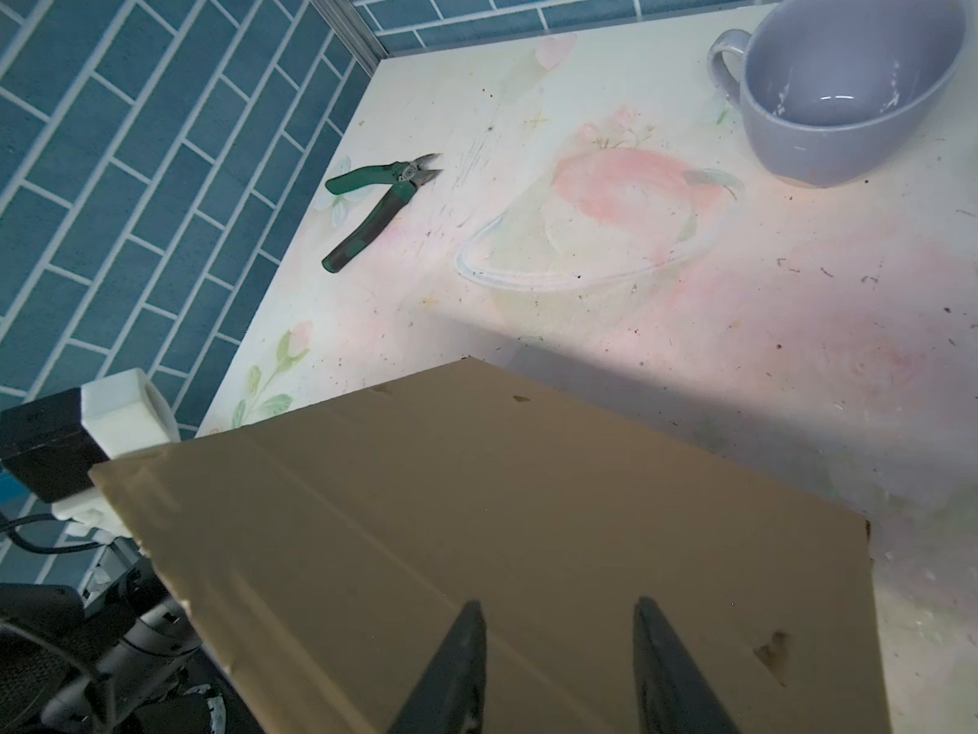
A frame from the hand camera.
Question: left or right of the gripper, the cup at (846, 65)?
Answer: Right.

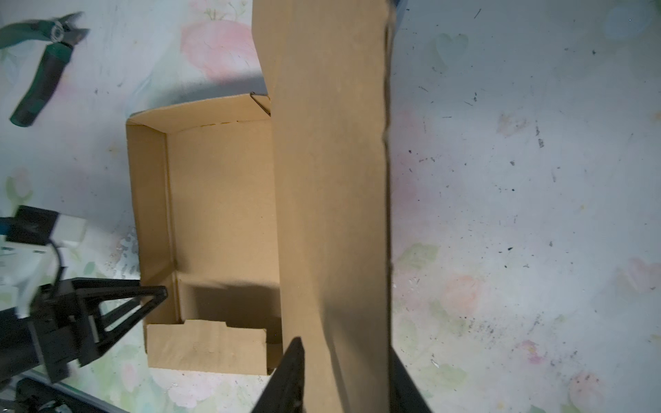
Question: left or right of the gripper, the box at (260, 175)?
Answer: Left.

